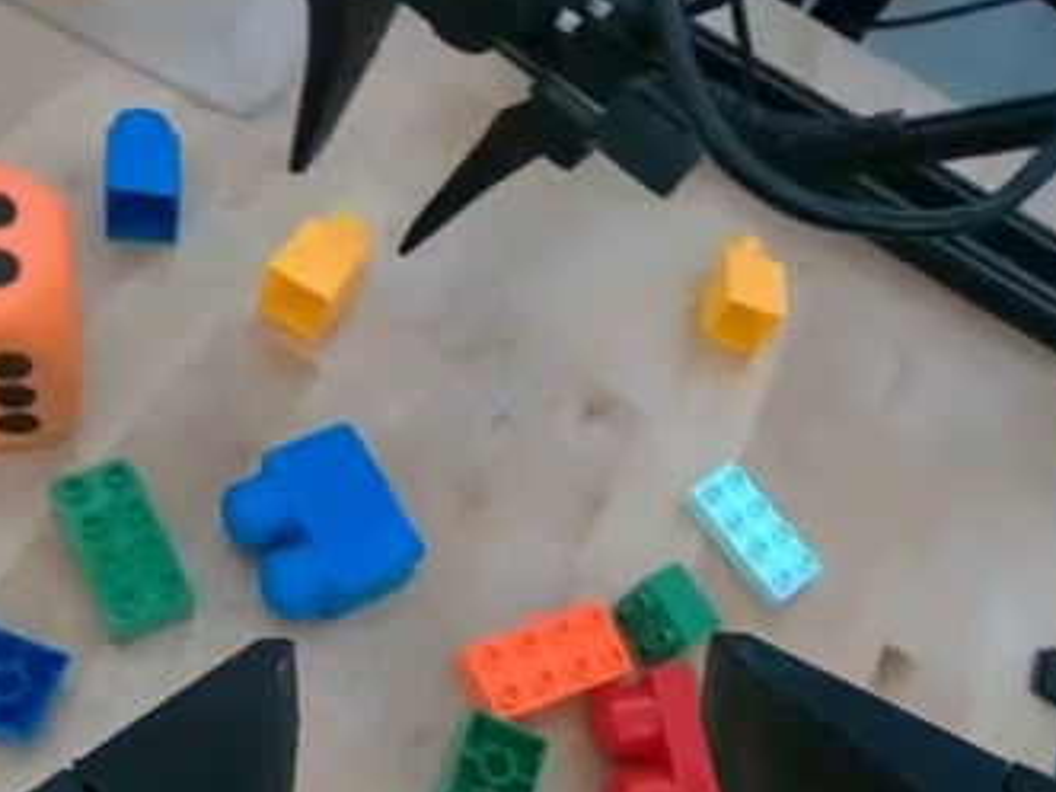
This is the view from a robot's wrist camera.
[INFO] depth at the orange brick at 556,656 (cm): 39.9
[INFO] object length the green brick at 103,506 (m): 0.066
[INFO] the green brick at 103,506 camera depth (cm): 38.3
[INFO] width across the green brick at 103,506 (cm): 3.2
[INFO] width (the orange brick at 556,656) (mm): 31
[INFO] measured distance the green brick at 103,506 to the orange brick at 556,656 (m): 0.181
